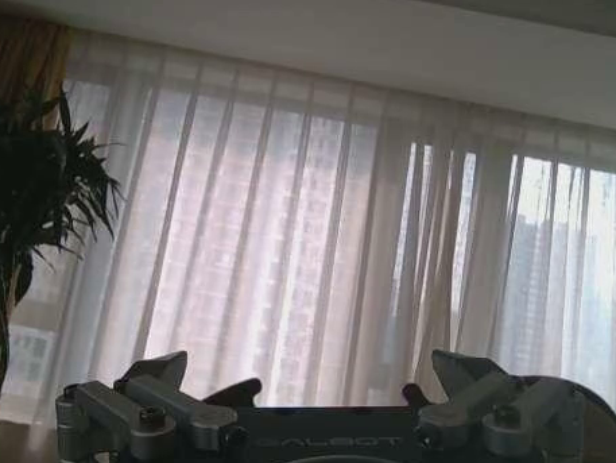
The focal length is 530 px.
Quick one: depth of the spot at (22,427)? In m, please. approximately 2.26 m
The spot at (193,62) is how far from the camera? In m, please. approximately 2.62 m
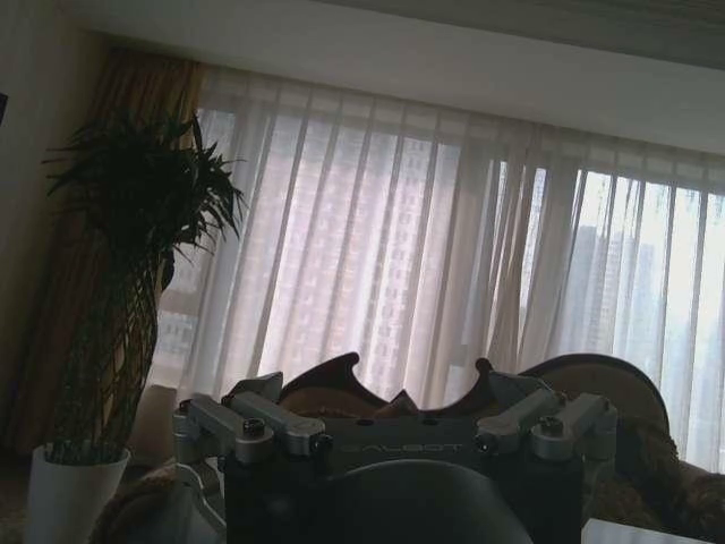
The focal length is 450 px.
Quick one: depth of the spot at (170,376)? In m, please. approximately 2.47 m
The spot at (603,201) is how far from the camera? In m, please. approximately 2.58 m
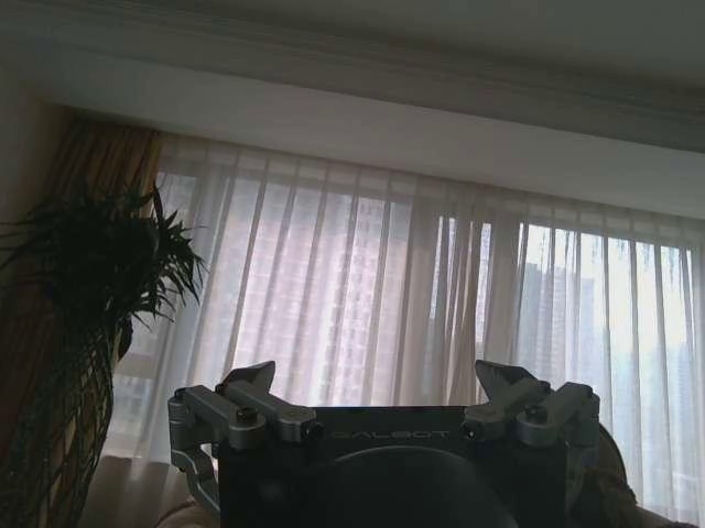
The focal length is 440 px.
Quick one: depth of the spot at (401,326)? In m, please. approximately 2.51 m
The spot at (511,131) is how far from the camera? In m, please. approximately 1.94 m
